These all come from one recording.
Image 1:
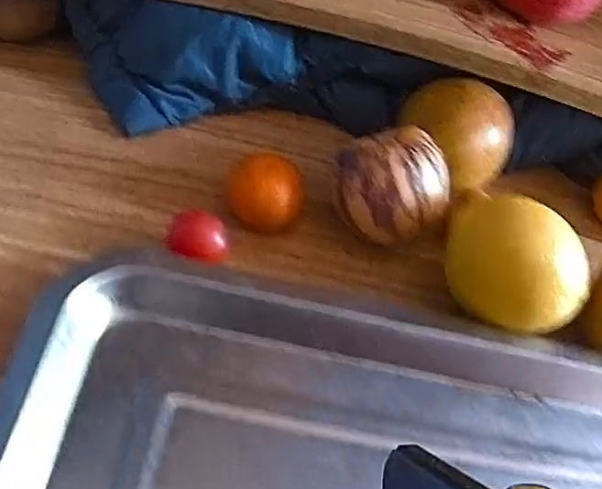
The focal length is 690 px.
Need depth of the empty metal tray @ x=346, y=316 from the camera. 25.3 centimetres.
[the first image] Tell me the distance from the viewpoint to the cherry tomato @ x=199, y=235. Close to 26.0 centimetres.
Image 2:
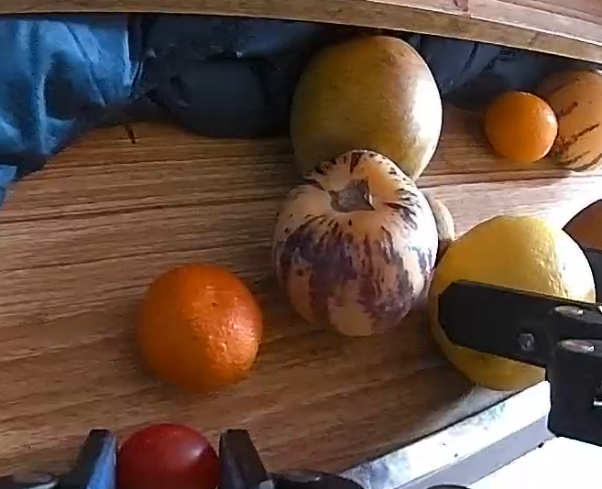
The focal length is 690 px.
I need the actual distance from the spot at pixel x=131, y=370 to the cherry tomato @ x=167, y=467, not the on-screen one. About 3.8 centimetres.
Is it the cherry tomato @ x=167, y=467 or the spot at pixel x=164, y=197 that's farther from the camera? the spot at pixel x=164, y=197
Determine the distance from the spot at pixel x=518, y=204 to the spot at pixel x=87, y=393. Roughly 21.2 centimetres.
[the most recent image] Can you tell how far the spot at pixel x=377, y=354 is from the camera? The camera is 21.7 centimetres from the spot at pixel x=377, y=354.
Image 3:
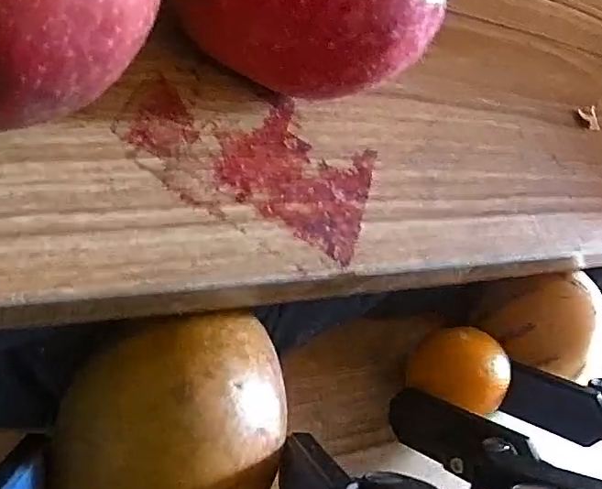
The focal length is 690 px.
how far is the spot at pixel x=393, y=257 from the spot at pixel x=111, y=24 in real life approx 8.7 centimetres
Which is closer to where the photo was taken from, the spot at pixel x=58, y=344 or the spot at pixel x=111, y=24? The spot at pixel x=111, y=24 is nearer.
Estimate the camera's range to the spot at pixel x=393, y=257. I'd estimate 16.4 centimetres.
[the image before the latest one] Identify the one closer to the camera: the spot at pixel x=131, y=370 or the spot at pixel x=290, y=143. Looks like the spot at pixel x=131, y=370.
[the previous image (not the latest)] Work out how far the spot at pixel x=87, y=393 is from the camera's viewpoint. 16.7 centimetres from the camera.
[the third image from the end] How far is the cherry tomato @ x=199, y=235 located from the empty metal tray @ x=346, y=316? Close to 6.4 centimetres.
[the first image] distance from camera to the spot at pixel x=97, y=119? The spot at pixel x=97, y=119 sits about 32.4 centimetres away.
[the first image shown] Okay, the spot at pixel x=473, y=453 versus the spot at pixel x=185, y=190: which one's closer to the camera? The spot at pixel x=473, y=453 is closer.
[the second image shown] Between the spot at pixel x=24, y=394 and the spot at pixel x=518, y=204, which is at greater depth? The spot at pixel x=518, y=204, by depth.
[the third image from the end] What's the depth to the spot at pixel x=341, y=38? That's 32.6 centimetres.
